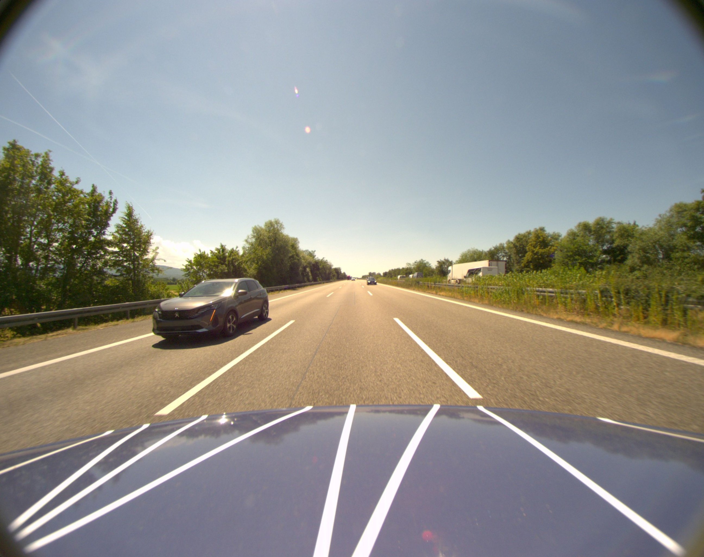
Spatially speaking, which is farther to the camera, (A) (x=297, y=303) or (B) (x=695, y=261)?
(B) (x=695, y=261)

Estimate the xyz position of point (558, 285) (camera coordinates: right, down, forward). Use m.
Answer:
(8.07, 0.18, 9.76)

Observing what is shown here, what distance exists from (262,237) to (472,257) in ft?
161

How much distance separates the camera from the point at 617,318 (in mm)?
7153

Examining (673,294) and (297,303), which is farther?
(297,303)

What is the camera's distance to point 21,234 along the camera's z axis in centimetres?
970

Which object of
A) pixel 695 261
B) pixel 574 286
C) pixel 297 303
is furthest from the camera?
pixel 695 261

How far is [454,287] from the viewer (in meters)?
19.4

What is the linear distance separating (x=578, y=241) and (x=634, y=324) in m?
33.4

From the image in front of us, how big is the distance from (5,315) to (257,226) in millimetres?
30068

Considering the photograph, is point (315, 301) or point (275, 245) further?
point (275, 245)

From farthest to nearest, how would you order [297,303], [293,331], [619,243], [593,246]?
1. [593,246]
2. [619,243]
3. [297,303]
4. [293,331]

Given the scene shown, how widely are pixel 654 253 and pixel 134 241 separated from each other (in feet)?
154

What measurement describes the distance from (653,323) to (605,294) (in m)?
2.08

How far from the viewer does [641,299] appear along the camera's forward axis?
6728 millimetres

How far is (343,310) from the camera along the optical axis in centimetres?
1234

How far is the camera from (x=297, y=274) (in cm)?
5200

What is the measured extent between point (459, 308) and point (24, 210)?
725 inches

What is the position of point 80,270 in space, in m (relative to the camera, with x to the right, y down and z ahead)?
(-13.41, -0.51, 12.15)

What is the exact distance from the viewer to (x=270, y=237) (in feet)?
127

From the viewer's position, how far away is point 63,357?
19.1 feet

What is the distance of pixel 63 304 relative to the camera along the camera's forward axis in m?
11.0

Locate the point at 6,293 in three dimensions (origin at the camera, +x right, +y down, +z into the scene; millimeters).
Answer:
(-12884, 467, 9190)
